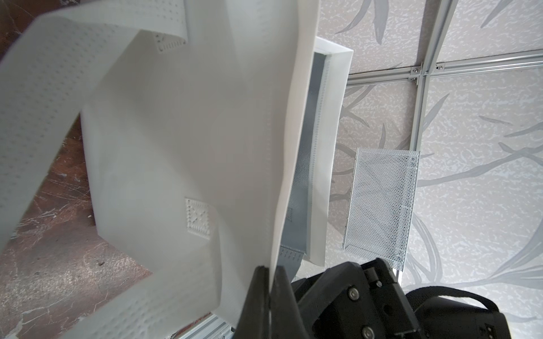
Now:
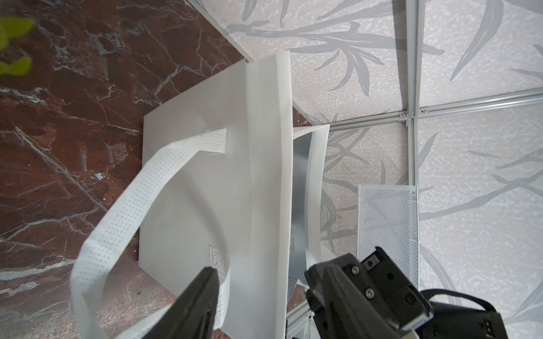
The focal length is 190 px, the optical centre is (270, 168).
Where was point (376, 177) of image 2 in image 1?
[375, 141]
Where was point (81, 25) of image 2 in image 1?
out of view
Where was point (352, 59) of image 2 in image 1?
out of view
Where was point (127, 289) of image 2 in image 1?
[84, 261]
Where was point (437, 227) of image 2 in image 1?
[431, 195]
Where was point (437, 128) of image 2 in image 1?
[449, 89]
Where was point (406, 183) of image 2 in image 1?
[407, 148]
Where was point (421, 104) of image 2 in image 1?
[438, 58]
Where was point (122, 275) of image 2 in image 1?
[74, 245]
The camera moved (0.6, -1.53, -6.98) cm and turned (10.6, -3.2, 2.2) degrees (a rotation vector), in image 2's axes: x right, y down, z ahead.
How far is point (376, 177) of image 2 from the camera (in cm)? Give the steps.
Match in image 1: (375, 141)
Lens distortion: small
Corrected for the turn = (375, 141) rotated by (-10.6, 3.2, -2.2) degrees = (388, 172)
Shift in x = 388 − 376 = 12 px
Pixels from centre = 388 − 270 = 118 px
Depth = (focal length × move right − pixels from centre × move ahead) ÷ shift = (190 × 0.6 − 118 × (-6.98)) ÷ 12 = (114 − (-823.64)) ÷ 12 = 937.64 ÷ 12 = 78.1 cm
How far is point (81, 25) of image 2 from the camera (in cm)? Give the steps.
Match in image 1: out of view, so can't triangulate
Depth by eye ≈ 26.5 cm
